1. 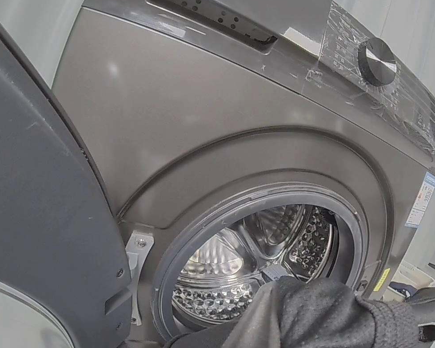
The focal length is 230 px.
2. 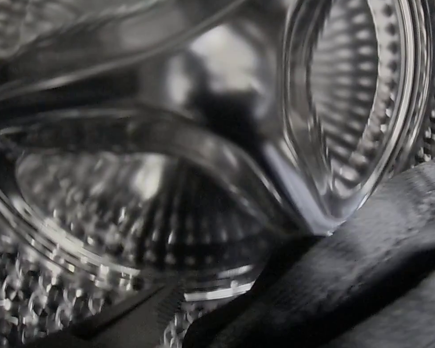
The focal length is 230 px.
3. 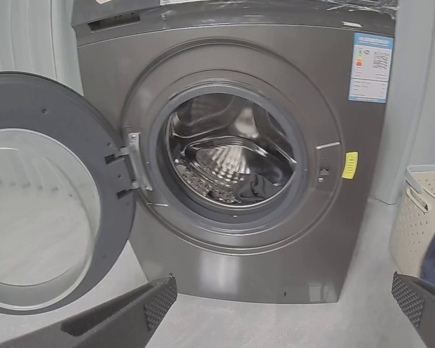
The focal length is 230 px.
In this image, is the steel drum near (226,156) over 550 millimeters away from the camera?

yes

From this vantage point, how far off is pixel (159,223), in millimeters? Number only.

559

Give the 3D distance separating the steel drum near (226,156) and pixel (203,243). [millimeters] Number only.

295

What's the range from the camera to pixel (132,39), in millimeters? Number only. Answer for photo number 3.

370

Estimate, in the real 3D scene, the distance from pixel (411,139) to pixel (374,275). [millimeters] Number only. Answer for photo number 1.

263

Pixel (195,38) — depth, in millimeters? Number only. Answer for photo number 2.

149

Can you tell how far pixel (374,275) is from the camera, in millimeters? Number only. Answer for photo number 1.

345

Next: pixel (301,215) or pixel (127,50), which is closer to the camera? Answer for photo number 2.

pixel (127,50)

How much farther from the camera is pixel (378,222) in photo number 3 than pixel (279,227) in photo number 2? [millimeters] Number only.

599

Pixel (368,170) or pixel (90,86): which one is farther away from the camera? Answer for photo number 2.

pixel (368,170)

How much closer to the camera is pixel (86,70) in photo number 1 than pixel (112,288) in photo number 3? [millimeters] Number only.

579

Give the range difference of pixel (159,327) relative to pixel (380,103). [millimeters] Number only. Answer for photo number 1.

44

